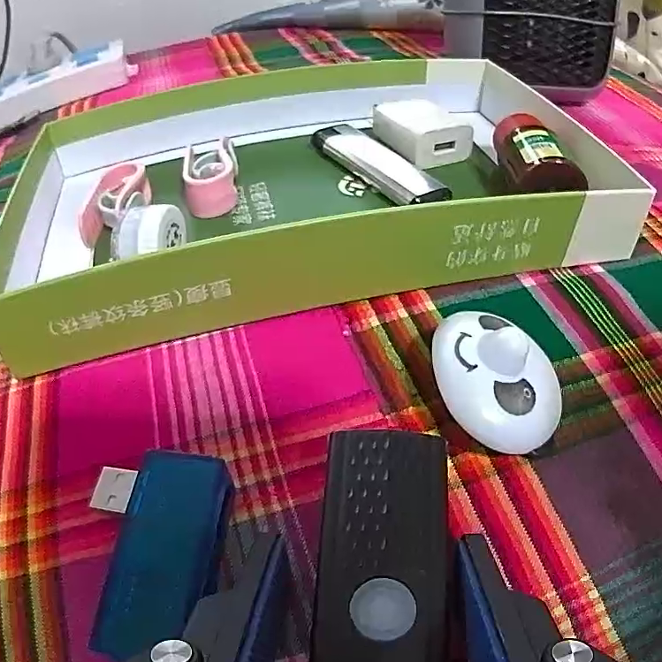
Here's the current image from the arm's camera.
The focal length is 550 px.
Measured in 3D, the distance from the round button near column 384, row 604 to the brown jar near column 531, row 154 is 18 centimeters.
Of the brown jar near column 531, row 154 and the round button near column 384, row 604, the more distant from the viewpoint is the brown jar.
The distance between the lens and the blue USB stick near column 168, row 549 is 11 centimeters.
